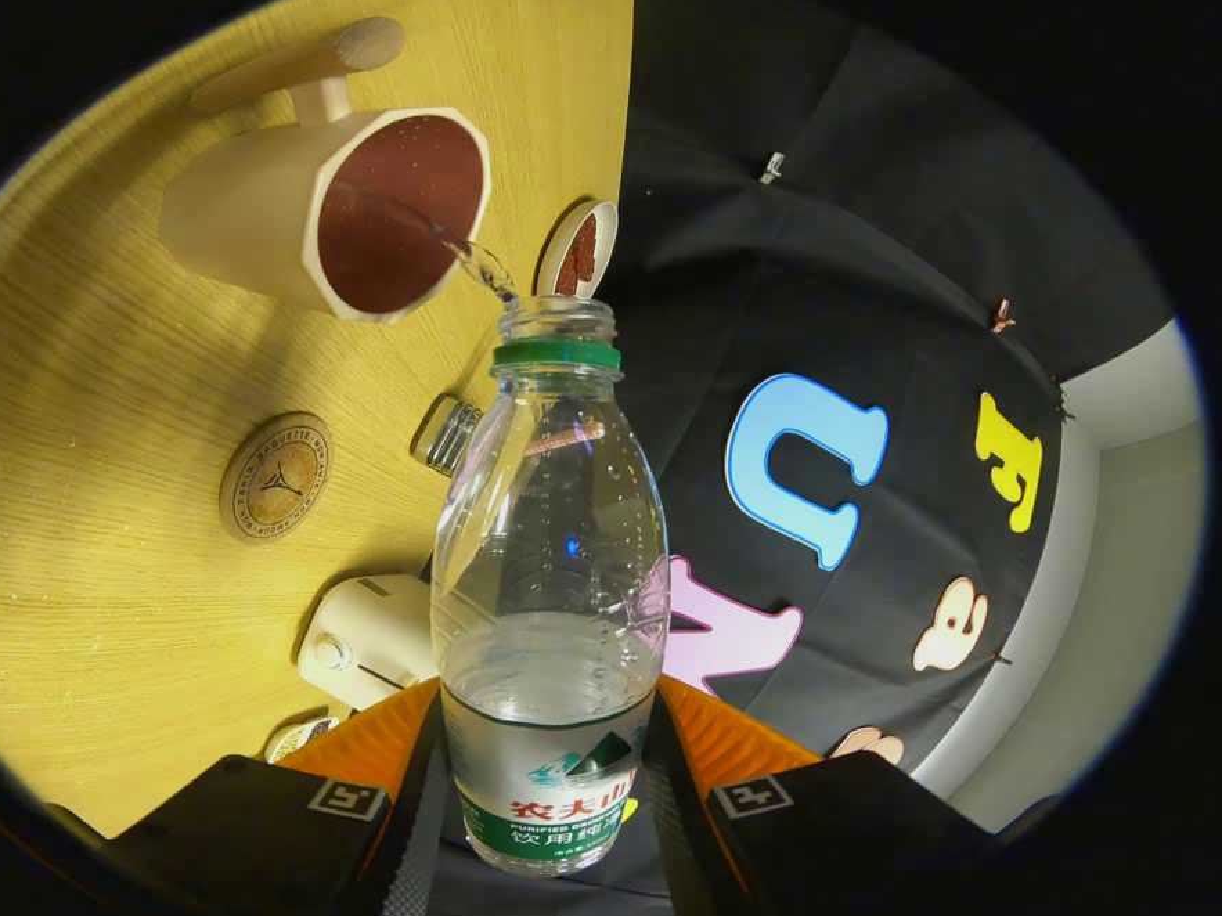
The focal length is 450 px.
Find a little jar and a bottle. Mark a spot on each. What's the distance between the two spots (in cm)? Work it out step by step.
Little jar: pixel (444, 435), depth: about 41.1 cm
Bottle: pixel (551, 569), depth: about 9.5 cm
Gap in the image plane: about 12.6 cm
Depth gap = 41.1 - 9.5 = 31.6 cm
Straight-line distance = sqrt(gap in the image plane^2 + depth gap^2) = sqrt(12.6^2 + 31.6^2) = 34.0 cm
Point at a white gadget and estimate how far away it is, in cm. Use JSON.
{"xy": [368, 637], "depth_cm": 33.2}
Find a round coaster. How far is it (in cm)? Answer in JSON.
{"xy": [277, 478], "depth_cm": 24.3}
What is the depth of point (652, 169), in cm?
73.2
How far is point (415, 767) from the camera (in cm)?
8.5
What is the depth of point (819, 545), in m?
0.66
